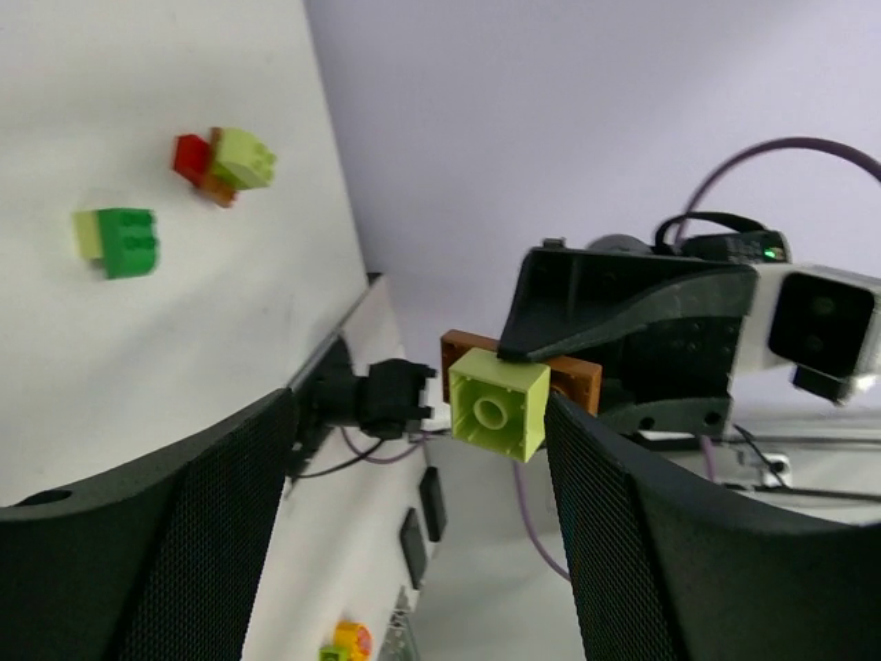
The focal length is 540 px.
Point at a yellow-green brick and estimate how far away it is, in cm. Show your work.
Pixel: (499, 402)
Edges: (484, 448), (507, 363)
Apparent size = √((507 - 484)² + (448 - 363)²) = 88 px
Physical size ≈ 3.3 cm
Distance = focal length · physical size / apparent size = 540 · 3.3 / 88 = 20.2 cm
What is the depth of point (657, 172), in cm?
72.0
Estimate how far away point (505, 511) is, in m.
1.241
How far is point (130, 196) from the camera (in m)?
0.408
